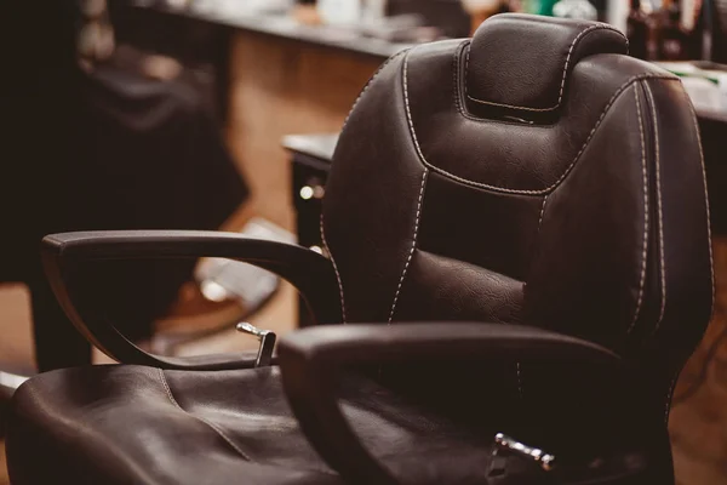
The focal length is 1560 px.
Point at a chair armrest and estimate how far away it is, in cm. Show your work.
Location: (177, 245)
Opposite edges: (49, 279), (335, 277)
Span in the image = √((335 - 49)² + (279 - 277)²) = 286 px
Actual span ≈ 38.4 cm
Distance from the camera = focal length × actual span / span in the image = 1560 × 38.4 / 286 = 209.5 cm
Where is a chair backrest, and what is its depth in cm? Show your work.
Location: (525, 189)
Opposite edges: (336, 149), (707, 233)
Span in the image = √((707 - 336)² + (233 - 149)²) = 380 px
Actual span ≈ 49.1 cm
Distance from the camera = focal length × actual span / span in the image = 1560 × 49.1 / 380 = 201.6 cm
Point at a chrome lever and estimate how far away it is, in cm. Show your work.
Location: (525, 451)
Opposite edges: (494, 437), (554, 463)
Span in the image = √((554 - 494)² + (463 - 437)²) = 65 px
Actual span ≈ 7.5 cm
Distance from the camera = focal length × actual span / span in the image = 1560 × 7.5 / 65 = 180.0 cm
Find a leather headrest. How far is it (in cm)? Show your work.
Location: (532, 58)
Opposite edges: (465, 78), (620, 33)
Span in the image = √((620 - 465)² + (78 - 33)²) = 161 px
Actual span ≈ 21.0 cm
Distance from the camera = focal length × actual span / span in the image = 1560 × 21.0 / 161 = 203.5 cm
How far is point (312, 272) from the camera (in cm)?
222.3
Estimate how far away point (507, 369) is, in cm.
200.6
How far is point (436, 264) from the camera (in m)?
2.127
